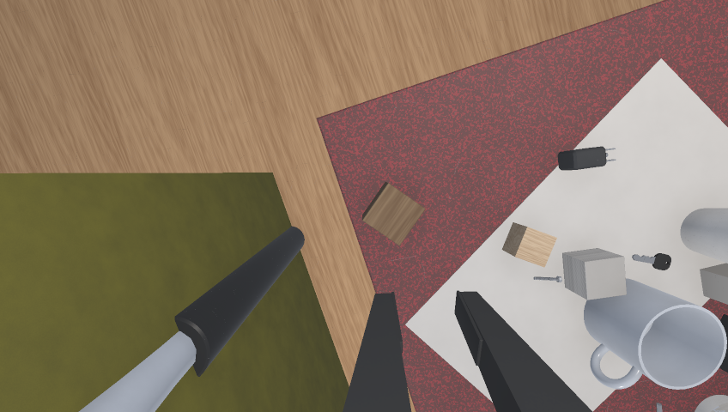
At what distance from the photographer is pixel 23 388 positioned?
9.40 inches

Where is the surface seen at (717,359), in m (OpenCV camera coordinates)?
(0.367, 0.159, 0.357)

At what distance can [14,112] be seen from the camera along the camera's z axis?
1.077 metres

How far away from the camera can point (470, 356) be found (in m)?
0.443

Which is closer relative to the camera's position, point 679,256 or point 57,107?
point 679,256

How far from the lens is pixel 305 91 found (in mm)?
1077

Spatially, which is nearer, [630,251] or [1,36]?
[630,251]

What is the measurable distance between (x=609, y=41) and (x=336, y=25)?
2.741 ft

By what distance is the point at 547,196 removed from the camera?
42.3 cm

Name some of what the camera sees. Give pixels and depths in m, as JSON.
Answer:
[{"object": "cube", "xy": [529, 244], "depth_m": 0.391}, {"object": "block", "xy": [392, 213], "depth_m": 0.375}, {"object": "plug", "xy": [583, 158], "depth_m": 0.384}, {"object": "mug", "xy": [666, 343], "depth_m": 0.410}, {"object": "key", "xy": [655, 260], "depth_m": 0.429}, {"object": "bolt", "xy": [556, 278], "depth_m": 0.429}]

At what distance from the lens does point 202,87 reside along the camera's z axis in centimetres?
107.4

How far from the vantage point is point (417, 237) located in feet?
1.404

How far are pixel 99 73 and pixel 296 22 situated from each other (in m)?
0.634

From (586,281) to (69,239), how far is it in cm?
52.7

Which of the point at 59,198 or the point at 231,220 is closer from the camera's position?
the point at 59,198

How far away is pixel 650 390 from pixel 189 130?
1.224 metres

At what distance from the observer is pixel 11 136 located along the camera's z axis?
108.4 cm

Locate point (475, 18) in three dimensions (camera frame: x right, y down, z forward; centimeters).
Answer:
(34.3, -57.9, 106.0)
